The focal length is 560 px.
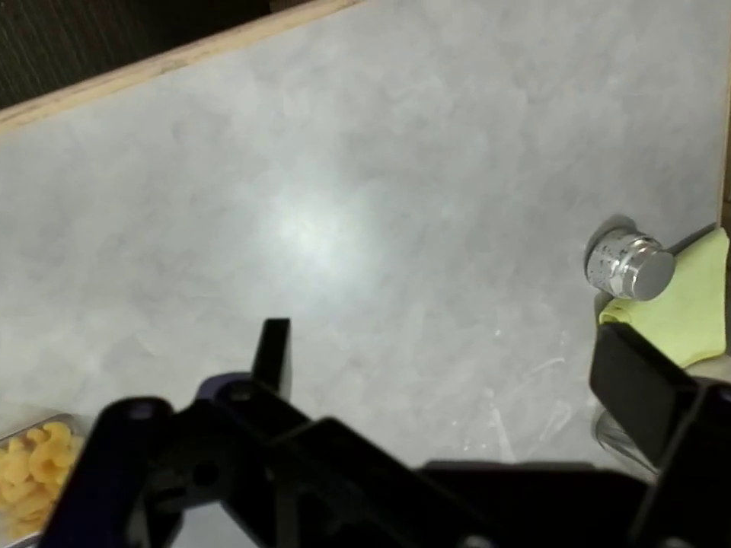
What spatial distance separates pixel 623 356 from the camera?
0.480 feet

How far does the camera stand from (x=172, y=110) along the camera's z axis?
1.396 feet

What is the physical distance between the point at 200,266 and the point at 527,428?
0.511 meters

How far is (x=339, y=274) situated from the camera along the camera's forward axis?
54.6 centimetres

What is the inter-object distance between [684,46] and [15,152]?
64.6 cm

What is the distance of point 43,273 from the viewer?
433mm

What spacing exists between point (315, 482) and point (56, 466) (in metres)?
0.465

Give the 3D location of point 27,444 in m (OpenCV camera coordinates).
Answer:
(-0.283, 0.142, 0.456)

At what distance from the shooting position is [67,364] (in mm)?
471

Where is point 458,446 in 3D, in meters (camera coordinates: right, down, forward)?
(0.119, 0.223, 0.726)

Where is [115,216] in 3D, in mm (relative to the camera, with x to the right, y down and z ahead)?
(-200, -46, 439)

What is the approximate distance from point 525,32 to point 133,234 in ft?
1.298

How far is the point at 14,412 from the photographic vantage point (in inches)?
18.48

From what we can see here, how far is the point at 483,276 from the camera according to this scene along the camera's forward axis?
624 millimetres

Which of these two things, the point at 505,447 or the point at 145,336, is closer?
the point at 145,336

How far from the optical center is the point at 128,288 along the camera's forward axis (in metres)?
0.466

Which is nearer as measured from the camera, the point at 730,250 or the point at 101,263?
the point at 101,263

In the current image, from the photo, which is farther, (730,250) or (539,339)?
(730,250)

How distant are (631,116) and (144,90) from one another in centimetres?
50.0

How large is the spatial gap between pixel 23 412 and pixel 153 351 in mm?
118

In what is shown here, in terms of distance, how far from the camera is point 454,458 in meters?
0.733

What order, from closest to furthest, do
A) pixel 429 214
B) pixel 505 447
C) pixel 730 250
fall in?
pixel 429 214 < pixel 505 447 < pixel 730 250

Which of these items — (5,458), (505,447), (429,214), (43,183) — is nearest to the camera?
(43,183)
